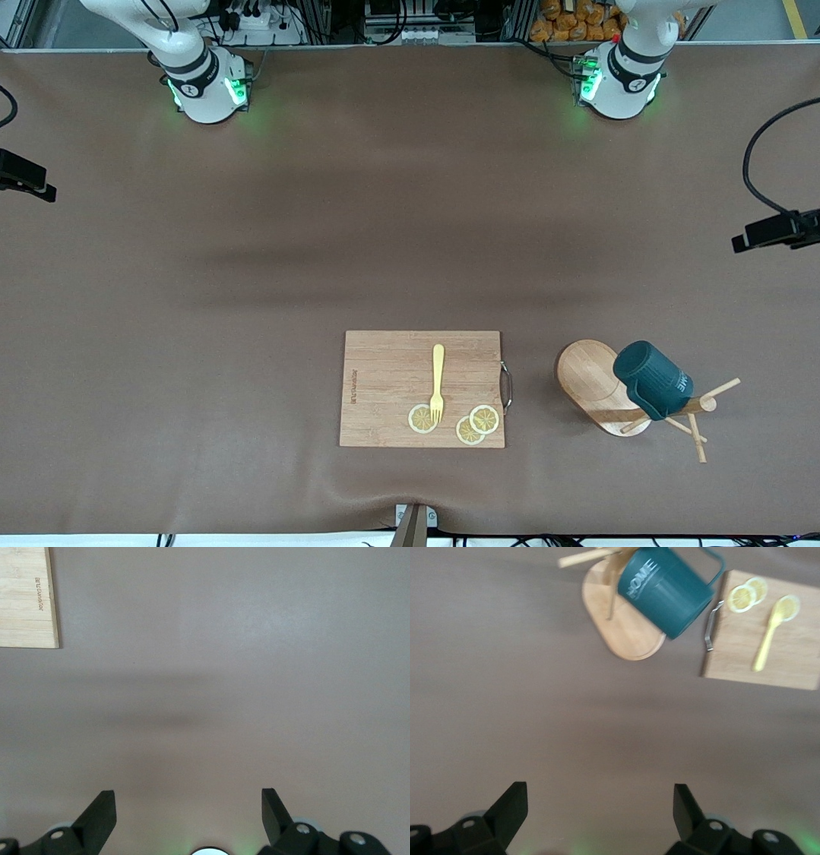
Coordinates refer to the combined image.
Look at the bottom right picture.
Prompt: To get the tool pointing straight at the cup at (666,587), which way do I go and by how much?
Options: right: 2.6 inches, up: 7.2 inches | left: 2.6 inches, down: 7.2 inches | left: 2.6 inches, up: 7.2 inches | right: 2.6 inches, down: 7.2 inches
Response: right: 2.6 inches, up: 7.2 inches

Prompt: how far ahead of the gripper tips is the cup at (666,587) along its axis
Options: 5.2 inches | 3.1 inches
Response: 5.2 inches

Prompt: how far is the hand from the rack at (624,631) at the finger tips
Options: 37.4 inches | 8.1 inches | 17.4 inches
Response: 17.4 inches

